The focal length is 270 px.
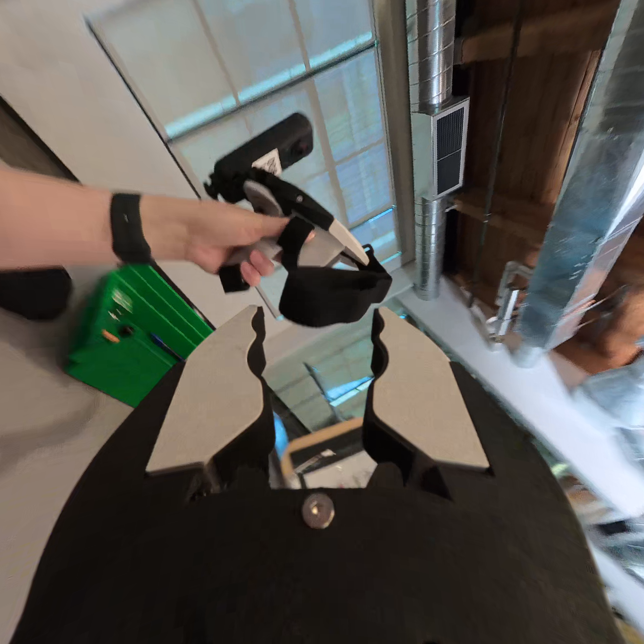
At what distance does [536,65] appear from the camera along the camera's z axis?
198.4cm

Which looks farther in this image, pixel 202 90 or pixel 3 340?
pixel 202 90

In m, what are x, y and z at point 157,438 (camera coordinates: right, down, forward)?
(-0.041, 0.029, 0.067)

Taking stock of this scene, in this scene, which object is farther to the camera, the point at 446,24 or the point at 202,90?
the point at 202,90

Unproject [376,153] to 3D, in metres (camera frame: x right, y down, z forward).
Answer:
(0.601, -1.849, 2.963)

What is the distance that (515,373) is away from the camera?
9.008 ft

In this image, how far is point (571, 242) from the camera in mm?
1688

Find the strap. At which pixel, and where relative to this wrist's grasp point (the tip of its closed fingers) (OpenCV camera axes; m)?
(331, 296), offset (0.007, -0.009, 0.023)

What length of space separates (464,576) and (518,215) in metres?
3.17

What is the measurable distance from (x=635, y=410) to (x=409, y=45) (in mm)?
3090

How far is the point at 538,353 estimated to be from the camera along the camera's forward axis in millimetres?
2521

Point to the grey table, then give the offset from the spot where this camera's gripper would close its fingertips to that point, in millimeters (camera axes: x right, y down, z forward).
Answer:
[42,418], offset (-298, 110, 143)

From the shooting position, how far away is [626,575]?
2.54 meters

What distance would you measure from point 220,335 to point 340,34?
3214mm

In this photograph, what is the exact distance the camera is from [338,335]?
13.146ft

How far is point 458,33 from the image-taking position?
7.145ft

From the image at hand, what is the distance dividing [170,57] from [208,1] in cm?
44.3

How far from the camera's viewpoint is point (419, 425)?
7.0 centimetres

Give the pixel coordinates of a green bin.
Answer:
(128,334)

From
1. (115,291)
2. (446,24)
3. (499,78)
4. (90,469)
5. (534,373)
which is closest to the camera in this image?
(90,469)
